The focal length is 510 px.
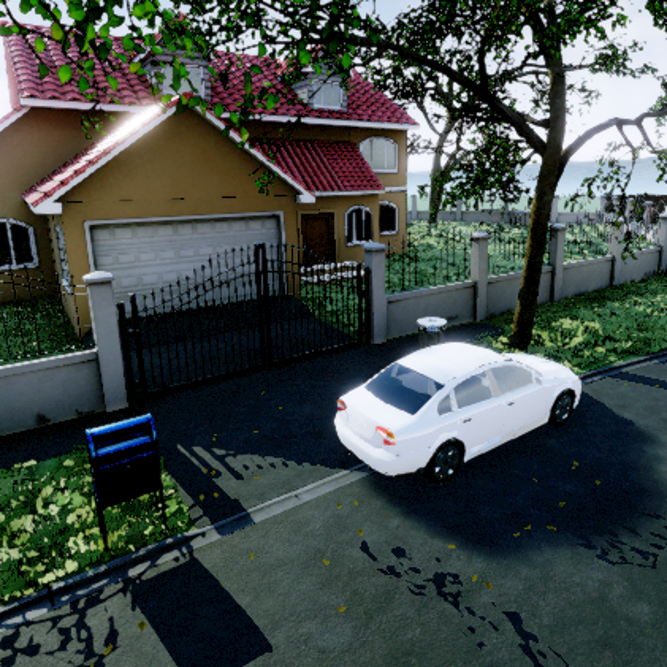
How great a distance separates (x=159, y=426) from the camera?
917 cm

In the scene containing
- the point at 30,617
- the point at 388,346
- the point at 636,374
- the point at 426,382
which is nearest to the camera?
the point at 30,617

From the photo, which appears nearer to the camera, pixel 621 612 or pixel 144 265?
pixel 621 612

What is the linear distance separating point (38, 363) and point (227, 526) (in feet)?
15.3

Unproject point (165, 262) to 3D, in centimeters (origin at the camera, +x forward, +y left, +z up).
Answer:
(1407, 440, 198)

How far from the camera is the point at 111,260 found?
13.4 m

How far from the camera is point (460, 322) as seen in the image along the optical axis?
46.8ft

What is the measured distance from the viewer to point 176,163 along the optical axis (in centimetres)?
1342

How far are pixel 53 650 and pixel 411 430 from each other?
4.21m

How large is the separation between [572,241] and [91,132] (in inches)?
989

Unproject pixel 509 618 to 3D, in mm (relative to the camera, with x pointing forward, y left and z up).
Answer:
(5086, -1753, -2777)

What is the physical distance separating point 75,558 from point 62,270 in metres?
10.7

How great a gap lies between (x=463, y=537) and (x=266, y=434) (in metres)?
3.75

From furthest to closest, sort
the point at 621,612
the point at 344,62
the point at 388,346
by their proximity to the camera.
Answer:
the point at 388,346
the point at 621,612
the point at 344,62

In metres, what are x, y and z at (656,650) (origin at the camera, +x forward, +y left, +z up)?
(4.60, -2.98, -2.89)

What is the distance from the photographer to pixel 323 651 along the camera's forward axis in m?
4.99

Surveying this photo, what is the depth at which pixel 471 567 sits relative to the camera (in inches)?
226

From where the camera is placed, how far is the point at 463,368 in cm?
752

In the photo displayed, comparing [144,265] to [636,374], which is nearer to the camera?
[636,374]

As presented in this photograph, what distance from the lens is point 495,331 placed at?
13.5 meters

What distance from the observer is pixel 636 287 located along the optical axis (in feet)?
57.0

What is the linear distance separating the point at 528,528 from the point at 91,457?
17.2 feet
